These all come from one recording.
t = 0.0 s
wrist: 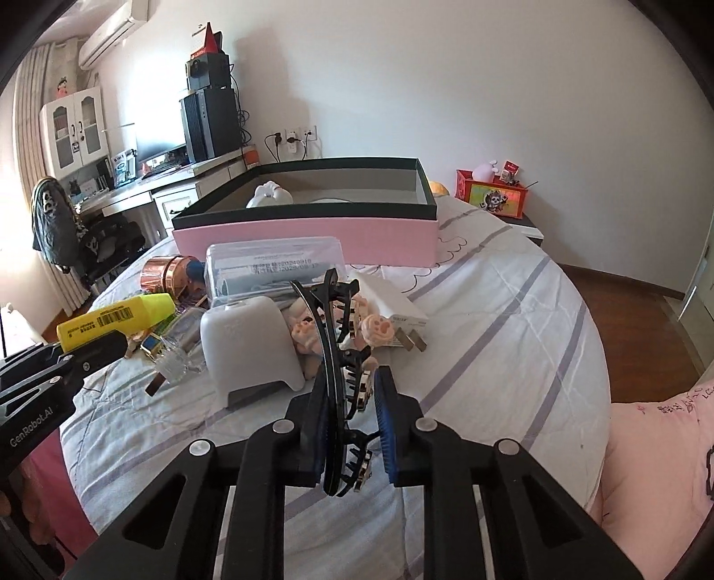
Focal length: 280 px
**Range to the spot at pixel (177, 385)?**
Depth: 150mm.

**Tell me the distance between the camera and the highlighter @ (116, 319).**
Depth: 135mm.

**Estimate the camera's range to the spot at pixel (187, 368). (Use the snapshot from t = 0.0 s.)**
About 158mm from the camera.

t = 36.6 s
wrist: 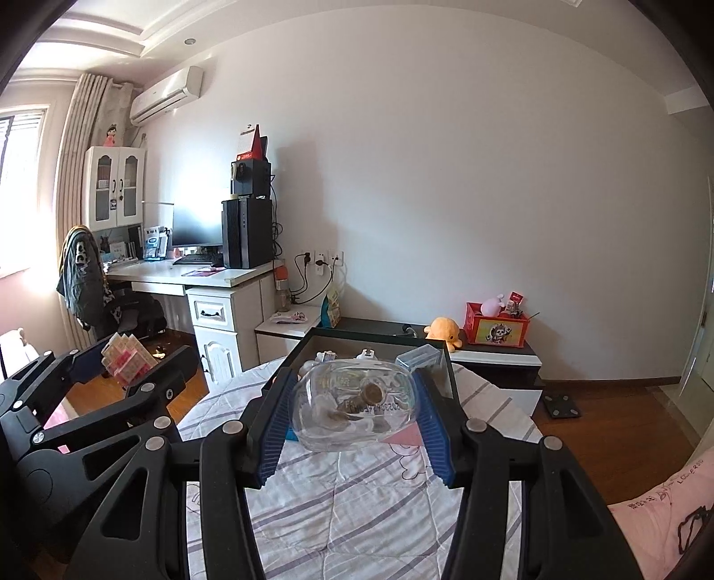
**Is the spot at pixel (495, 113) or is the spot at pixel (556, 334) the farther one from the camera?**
The spot at pixel (556, 334), by depth.

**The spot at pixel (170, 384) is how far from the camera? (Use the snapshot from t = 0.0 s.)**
Roughly 150mm from the viewpoint.

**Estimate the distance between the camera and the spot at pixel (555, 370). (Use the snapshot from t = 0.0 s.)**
Depth: 140mm.

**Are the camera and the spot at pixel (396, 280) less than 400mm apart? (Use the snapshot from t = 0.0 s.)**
Yes

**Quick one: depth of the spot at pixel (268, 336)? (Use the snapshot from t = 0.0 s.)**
Its depth is about 136mm.

